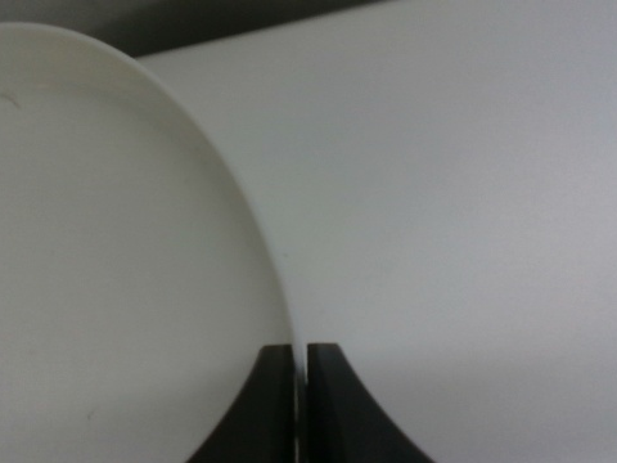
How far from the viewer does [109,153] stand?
14.2 centimetres

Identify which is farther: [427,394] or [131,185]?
[427,394]

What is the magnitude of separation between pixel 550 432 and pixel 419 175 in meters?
0.086

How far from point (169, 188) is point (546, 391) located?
12.5 centimetres

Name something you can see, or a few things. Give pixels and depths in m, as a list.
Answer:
- cream-white bowl (40,245): 0.143 m

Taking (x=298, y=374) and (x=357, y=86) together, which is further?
(x=357, y=86)

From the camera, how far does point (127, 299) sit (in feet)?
0.461

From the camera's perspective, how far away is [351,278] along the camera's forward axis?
0.187 meters

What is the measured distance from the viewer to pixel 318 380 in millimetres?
98

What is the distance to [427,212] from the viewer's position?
0.616ft

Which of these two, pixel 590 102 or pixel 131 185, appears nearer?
pixel 131 185

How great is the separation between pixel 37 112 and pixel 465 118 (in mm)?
128

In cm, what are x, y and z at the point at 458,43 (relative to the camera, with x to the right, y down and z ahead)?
(4.9, -6.2, 19.5)

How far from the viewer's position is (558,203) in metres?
0.185

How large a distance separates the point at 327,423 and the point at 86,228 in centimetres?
8.6

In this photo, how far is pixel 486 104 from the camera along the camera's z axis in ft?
0.628

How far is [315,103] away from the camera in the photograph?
0.644ft

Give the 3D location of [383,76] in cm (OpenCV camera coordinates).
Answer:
(2.5, -5.2, 19.6)
